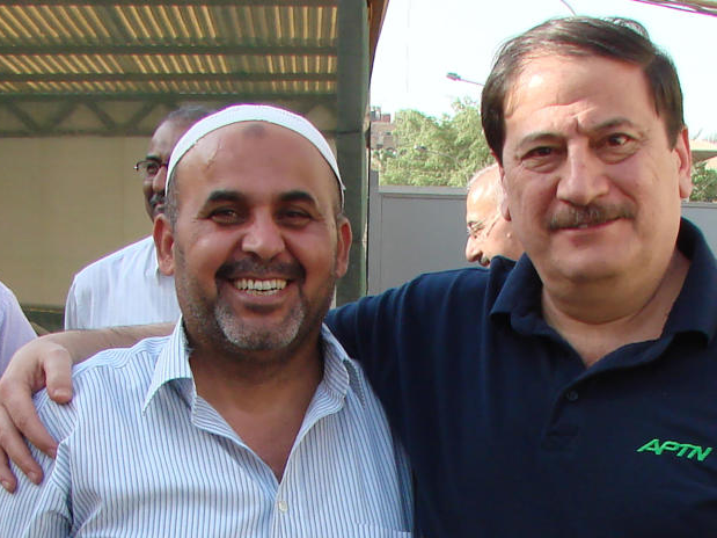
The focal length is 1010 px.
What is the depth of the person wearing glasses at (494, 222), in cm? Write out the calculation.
Edges: (486, 166), (512, 259)
Physical size ≈ 34.6 cm
Apparent size = sqrt((512 - 486)^2 + (259 - 166)^2) = 97 px
Depth = focal length * physical size / apparent size = 1010 * 34.6 / 97 = 360.3 cm
